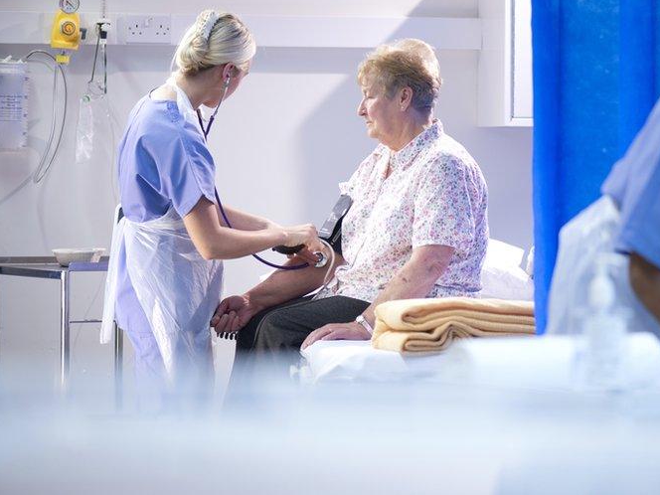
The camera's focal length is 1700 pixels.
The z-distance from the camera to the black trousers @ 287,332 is 4.22m.
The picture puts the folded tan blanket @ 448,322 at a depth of 3.71m.
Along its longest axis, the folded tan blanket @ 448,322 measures 0.35m.
